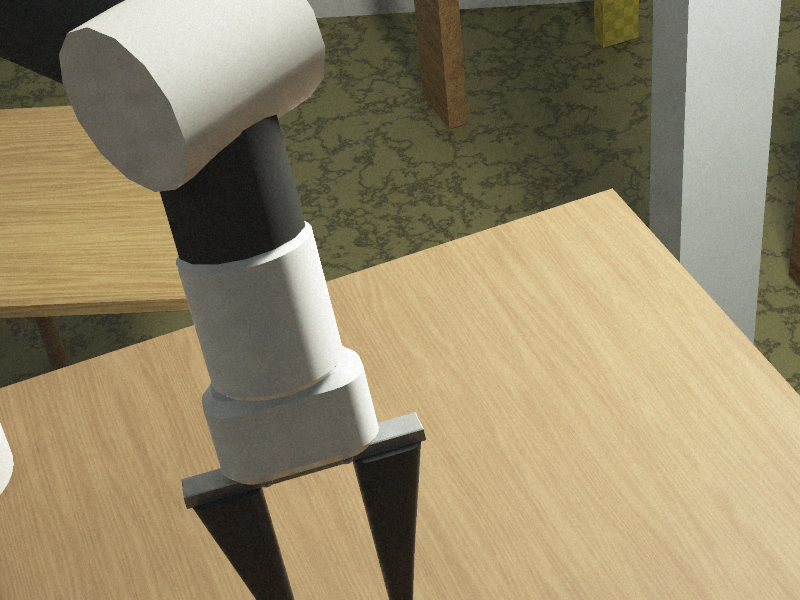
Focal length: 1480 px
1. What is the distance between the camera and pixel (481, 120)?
roughly 107.7 inches
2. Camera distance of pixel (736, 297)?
roughly 77.5 inches
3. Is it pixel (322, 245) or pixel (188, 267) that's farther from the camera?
pixel (322, 245)
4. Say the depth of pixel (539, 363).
roughly 38.1 inches
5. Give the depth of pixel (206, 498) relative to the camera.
roughly 23.9 inches
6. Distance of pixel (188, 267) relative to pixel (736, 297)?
roughly 58.9 inches
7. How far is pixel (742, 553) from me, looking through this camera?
roughly 32.9 inches
